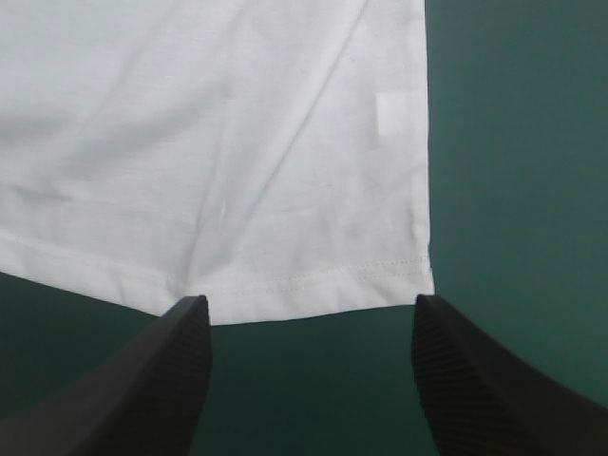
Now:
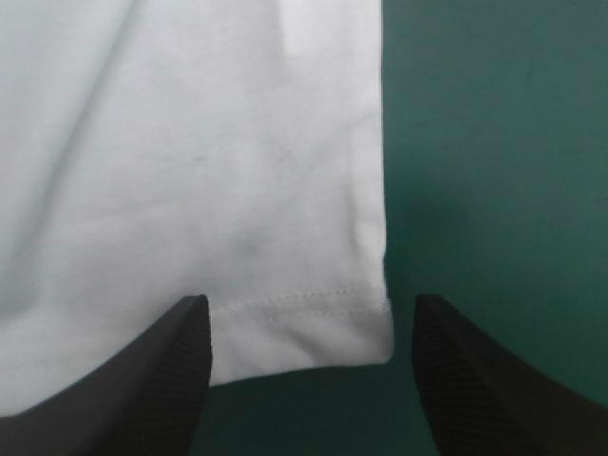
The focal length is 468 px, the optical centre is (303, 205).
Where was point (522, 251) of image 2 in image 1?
[509, 249]
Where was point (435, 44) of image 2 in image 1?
[457, 132]
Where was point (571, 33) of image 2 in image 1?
[531, 129]
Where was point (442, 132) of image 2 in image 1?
[461, 178]
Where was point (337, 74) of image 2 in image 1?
[405, 145]
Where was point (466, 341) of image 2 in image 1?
on the gripper
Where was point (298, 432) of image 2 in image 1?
[372, 357]
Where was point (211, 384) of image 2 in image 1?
[323, 317]
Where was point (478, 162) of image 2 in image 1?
[482, 195]
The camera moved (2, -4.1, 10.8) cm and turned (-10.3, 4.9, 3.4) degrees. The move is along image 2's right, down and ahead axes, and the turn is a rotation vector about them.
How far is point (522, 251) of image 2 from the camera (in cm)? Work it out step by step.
In image 1: (509, 249)
Lens distortion: small
With the camera's turn undone = (509, 249) rotated by (10.3, -4.9, -3.4) degrees = (463, 154)
Shift in y = 154 - 251 = -97 px
Pixels from centre = 154 - 205 = -51 px
Depth = (focal length · move down - pixels from centre · move ahead) / shift = (468 · (-4.1) - (-51) · 10.8) / (-97) = (-1918.8 - (-550.8)) / (-97) = -1368 / (-97) = 14.1 cm
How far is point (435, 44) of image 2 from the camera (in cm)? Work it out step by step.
In image 1: (457, 132)
Lens distortion: small
With the camera's turn undone = (457, 132) rotated by (10.3, -4.9, -3.4) degrees = (413, 37)
Shift in x = 413 - 435 = -22 px
Pixels from centre = 413 - 303 = 110 px
Depth = (focal length · move right - pixels from centre · move ahead) / shift = (468 · 2 - 110 · 10.8) / (-22) = (936 - 1188) / (-22) = -252 / (-22) = 11.5 cm
